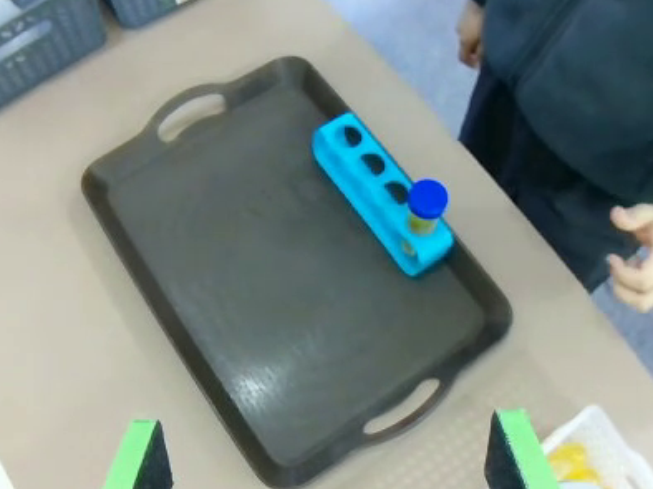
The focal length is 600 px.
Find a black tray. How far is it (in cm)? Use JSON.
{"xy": [287, 309], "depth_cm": 57.8}
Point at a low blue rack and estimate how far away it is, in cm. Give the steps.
Pixel: (345, 148)
Edge pixels: (326, 124), (437, 263)
Span in pixels = √((437 - 326)² + (263 - 124)²) = 178 px
Actual span ≈ 17.4 cm
Depth = focal length · actual span / span in pixels = 600 · 17.4 / 178 = 58.7 cm
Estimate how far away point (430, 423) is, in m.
0.547
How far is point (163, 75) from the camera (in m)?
0.680
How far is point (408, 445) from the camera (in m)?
0.540
